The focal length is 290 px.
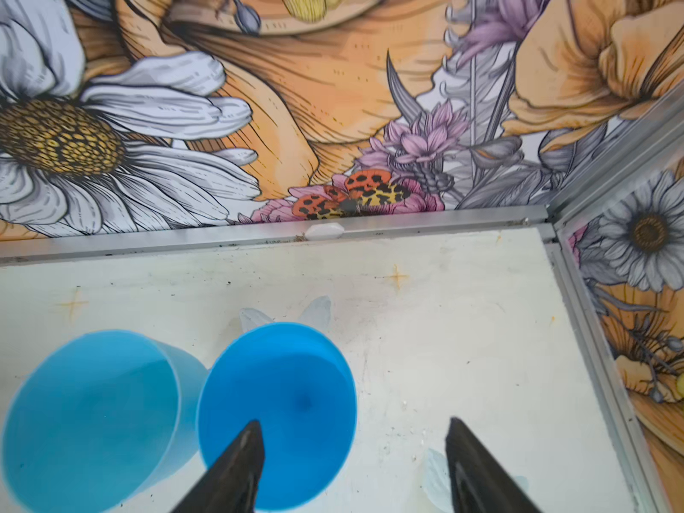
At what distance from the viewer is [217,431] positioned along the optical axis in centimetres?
15.2

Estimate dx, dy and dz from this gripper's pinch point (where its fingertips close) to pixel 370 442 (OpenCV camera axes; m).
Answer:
(0.027, 0.122, 0.190)

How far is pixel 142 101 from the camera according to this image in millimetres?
240

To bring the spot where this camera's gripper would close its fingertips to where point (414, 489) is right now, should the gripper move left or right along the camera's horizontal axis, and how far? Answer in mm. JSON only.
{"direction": "right", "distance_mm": 67}

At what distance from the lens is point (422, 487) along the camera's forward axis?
0.266m

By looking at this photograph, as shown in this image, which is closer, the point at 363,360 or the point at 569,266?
the point at 363,360

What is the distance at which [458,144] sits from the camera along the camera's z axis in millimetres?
303

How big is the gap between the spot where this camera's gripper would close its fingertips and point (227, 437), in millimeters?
101

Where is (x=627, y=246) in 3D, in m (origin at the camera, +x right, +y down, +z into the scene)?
(0.349, -0.011, 0.336)

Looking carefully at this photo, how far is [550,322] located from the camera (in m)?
0.328

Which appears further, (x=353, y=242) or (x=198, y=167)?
(x=353, y=242)

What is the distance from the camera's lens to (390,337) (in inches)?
12.71

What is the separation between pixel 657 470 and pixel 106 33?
64.2cm

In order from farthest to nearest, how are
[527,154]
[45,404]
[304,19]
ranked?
[527,154] > [304,19] > [45,404]

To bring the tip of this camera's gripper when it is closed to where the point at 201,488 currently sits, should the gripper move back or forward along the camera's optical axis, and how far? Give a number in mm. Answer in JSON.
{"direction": "back", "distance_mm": 26}

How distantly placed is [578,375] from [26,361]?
1.980 ft

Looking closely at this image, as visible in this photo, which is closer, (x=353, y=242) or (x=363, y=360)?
(x=363, y=360)

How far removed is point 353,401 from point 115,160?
30.6 centimetres

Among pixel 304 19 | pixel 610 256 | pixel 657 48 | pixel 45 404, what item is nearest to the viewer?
pixel 45 404

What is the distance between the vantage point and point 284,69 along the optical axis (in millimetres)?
224

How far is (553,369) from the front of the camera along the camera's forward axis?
308 millimetres

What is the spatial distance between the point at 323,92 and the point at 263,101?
5.1cm

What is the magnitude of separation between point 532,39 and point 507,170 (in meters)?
0.153

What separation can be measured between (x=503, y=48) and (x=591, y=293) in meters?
0.343

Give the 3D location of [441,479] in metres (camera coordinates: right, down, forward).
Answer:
(0.099, 0.206, 0.268)

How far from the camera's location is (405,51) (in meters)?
0.219

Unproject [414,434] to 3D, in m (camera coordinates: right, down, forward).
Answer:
(0.075, 0.172, 0.284)
